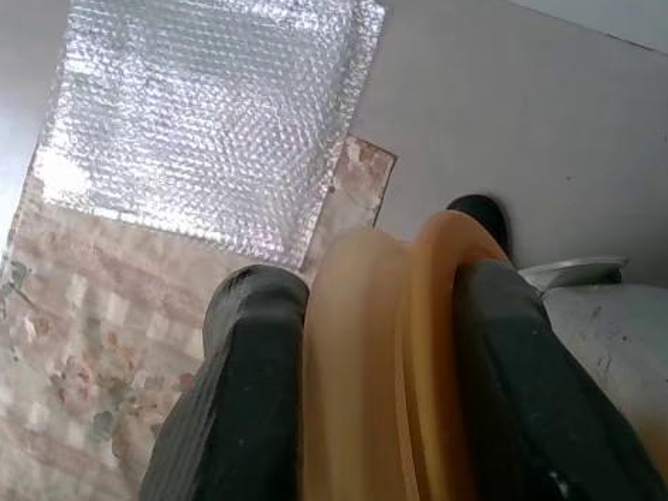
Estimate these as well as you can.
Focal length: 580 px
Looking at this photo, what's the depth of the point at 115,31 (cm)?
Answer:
It's 61 cm away.
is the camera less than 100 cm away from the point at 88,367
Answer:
Yes.
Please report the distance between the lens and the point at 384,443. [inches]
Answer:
Close to 3 in.
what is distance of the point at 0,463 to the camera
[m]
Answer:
The point at 0,463 sits about 0.75 m away.
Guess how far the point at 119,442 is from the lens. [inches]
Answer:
Roughly 28 in.
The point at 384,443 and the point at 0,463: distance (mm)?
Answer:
I get 855 mm.
